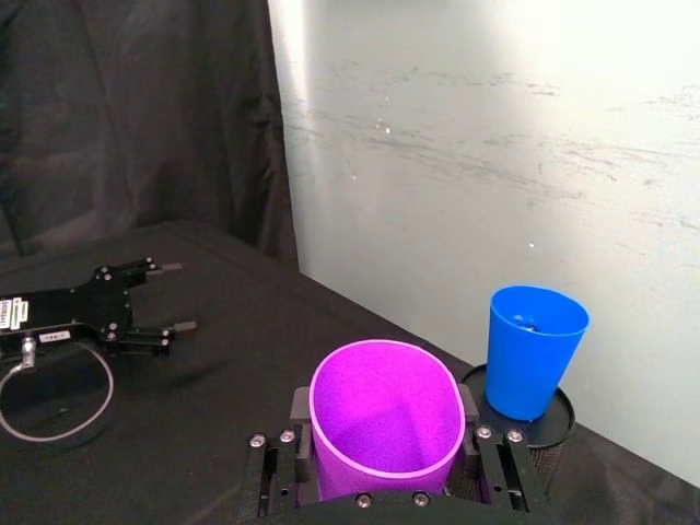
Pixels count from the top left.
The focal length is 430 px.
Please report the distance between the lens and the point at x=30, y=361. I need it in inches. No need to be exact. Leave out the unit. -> 13
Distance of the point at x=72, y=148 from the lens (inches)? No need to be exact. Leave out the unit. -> 29
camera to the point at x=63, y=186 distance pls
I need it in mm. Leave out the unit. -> 757
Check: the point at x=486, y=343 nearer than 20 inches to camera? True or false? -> false
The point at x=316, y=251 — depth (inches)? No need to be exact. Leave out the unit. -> 45
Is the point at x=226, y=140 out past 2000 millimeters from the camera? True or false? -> false
